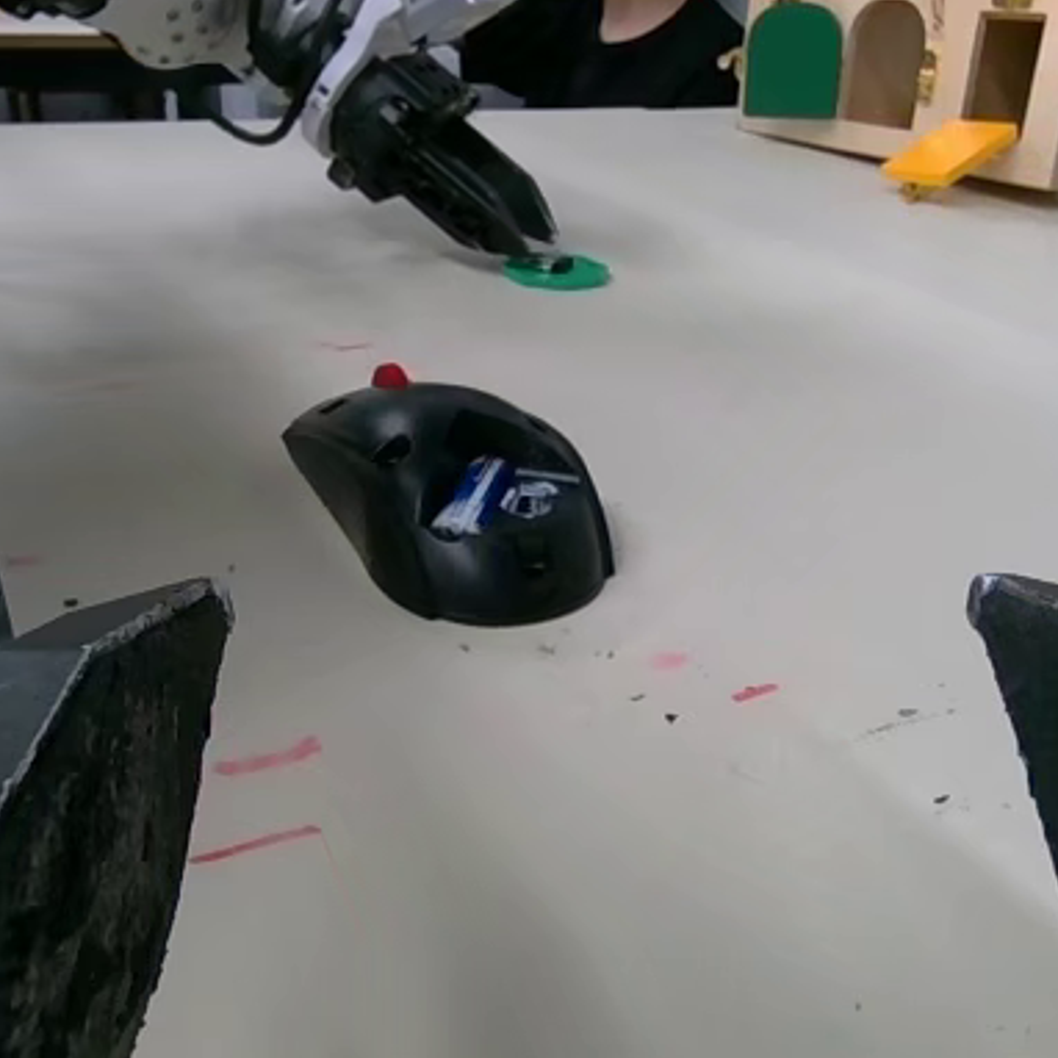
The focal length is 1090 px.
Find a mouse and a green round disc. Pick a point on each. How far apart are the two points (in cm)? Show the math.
Mouse: at (463, 502), depth ≈ 26.0 cm
Green round disc: at (574, 272), depth ≈ 48.5 cm
Offset in the image plane ≈ 12.1 cm
Depth offset = 48.5 - 26.0 = 22.5 cm
Straight-line distance = √(offset in the image plane² + depth offset²) = √(12.1² + 22.5²) = 25.5 cm
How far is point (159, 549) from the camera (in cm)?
26.7
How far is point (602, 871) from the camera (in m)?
0.177
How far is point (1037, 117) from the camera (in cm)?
65.9
